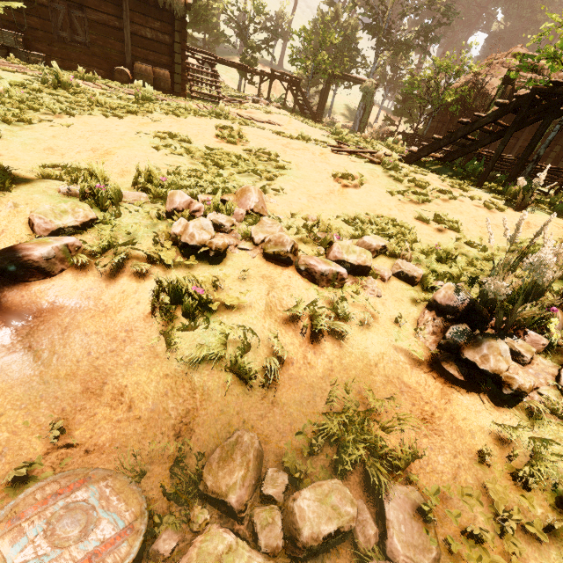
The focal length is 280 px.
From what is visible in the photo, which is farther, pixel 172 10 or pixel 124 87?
pixel 172 10

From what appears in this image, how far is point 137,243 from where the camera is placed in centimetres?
319

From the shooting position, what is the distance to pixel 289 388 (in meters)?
2.60

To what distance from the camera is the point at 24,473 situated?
1.73 metres

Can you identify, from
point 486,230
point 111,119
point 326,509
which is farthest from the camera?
point 111,119

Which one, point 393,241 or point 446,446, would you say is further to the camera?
point 393,241

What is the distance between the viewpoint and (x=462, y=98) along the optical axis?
15.3 meters

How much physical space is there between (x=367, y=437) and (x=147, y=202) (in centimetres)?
367

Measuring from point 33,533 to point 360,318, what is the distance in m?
2.91

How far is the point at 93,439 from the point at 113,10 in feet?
50.8

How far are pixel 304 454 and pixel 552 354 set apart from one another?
2.83 m

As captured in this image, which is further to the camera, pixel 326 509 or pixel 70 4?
pixel 70 4

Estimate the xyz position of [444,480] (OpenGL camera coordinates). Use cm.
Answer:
(131, -159, -225)

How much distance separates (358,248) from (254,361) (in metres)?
2.05

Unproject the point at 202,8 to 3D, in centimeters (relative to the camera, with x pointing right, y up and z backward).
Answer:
(-613, 2127, -2192)

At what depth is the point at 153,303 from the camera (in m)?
2.68

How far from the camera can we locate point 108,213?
340cm

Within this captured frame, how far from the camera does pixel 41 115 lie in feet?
17.9

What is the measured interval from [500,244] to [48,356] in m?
6.18

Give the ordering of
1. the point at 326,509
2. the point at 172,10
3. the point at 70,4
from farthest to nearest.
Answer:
the point at 172,10, the point at 70,4, the point at 326,509

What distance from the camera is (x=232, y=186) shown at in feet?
15.4

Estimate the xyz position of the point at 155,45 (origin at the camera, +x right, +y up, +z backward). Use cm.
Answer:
(-541, 1012, -1206)

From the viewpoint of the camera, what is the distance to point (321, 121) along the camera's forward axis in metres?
22.4
